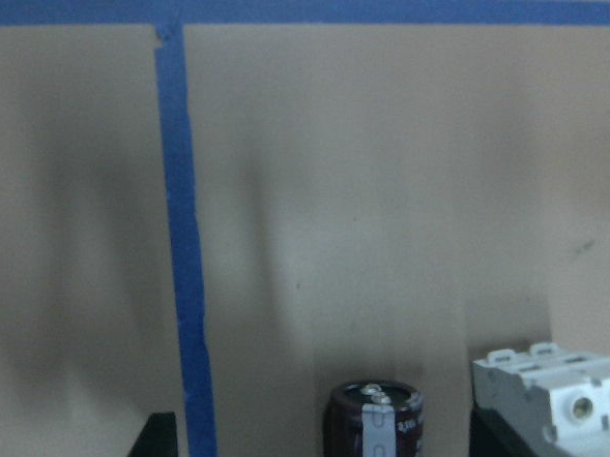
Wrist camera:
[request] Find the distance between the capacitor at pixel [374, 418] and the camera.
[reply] The capacitor at pixel [374, 418] appears at a camera distance of 14.7 cm.
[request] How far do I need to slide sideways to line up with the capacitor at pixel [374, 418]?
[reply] The TCP must translate sideways to align with the capacitor at pixel [374, 418], by 1.6 cm right.
